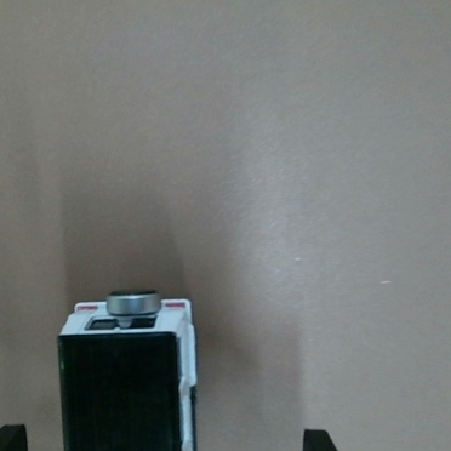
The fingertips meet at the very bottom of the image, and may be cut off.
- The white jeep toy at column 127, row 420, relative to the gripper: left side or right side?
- left
